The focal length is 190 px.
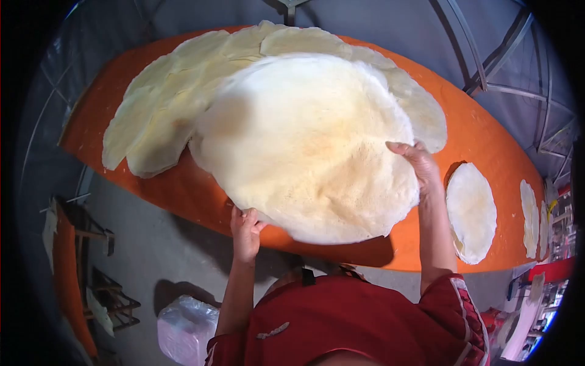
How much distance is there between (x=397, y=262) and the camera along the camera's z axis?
1.459ft

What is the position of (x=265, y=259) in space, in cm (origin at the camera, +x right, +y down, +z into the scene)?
(-21.9, 48.0, 109.7)

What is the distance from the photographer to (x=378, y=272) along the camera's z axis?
103.3 cm

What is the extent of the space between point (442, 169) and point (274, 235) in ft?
1.97

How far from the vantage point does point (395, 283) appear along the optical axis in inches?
41.47

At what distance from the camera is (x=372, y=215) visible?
29.4 cm

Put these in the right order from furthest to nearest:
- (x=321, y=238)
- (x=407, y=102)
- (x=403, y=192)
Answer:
(x=407, y=102) → (x=321, y=238) → (x=403, y=192)

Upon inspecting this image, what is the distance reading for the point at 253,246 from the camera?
0.35 meters

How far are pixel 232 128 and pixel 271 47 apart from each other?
2.060 ft

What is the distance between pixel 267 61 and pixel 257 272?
124.4 centimetres

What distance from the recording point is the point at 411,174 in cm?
25.9

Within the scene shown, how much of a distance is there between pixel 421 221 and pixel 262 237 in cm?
36.1

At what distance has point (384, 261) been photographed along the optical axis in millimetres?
443

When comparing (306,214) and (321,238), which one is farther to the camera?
(321,238)

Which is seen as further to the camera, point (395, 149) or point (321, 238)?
point (321, 238)

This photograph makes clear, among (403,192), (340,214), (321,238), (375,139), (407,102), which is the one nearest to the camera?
(403,192)

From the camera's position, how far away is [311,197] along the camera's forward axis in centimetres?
31.7

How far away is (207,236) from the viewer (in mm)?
1011

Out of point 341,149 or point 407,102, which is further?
point 407,102

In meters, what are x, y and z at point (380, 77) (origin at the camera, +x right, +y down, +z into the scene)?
(0.115, -0.152, 0.217)

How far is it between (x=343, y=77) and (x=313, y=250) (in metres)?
0.38

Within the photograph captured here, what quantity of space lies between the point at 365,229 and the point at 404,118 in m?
0.21

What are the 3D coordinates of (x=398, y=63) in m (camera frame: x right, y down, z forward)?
(0.463, -0.558, 0.652)
